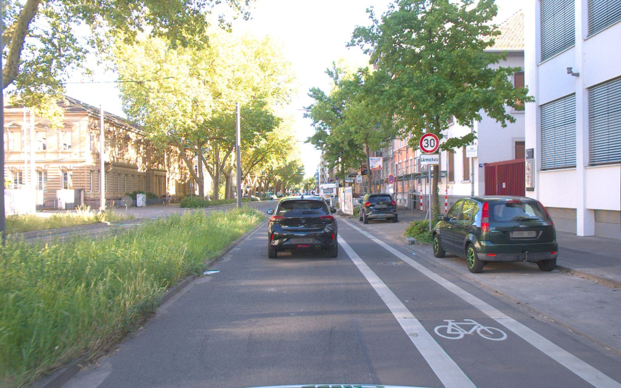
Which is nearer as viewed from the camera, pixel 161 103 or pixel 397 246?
pixel 397 246

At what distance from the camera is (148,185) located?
79684 millimetres

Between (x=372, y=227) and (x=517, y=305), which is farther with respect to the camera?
(x=372, y=227)

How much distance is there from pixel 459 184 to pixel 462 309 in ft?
74.9

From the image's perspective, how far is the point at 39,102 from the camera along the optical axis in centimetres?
2697

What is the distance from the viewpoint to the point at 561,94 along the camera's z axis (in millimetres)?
17466

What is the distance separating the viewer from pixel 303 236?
11784 millimetres

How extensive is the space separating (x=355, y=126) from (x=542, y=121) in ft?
44.9

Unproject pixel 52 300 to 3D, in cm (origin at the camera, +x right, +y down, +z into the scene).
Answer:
(-273, 109, 543)

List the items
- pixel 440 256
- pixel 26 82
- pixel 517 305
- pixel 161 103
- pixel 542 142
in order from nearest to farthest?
pixel 517 305
pixel 440 256
pixel 542 142
pixel 26 82
pixel 161 103

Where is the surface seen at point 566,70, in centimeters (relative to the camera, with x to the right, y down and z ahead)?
(823, -377, 1715)

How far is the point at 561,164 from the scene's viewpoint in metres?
17.7

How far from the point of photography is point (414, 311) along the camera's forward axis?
22.5 feet

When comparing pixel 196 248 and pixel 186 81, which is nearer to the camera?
pixel 196 248

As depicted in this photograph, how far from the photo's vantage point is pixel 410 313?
671 cm

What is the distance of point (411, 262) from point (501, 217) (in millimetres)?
2482

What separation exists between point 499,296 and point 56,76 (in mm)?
26084

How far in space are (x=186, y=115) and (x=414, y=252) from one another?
168 ft

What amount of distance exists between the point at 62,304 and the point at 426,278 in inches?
252

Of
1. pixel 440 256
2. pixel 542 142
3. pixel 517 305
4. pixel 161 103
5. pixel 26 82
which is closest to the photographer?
pixel 517 305

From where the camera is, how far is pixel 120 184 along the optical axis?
6940 cm

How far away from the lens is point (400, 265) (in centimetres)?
1129

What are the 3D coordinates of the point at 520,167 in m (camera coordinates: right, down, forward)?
(8.45, -0.90, 21.58)
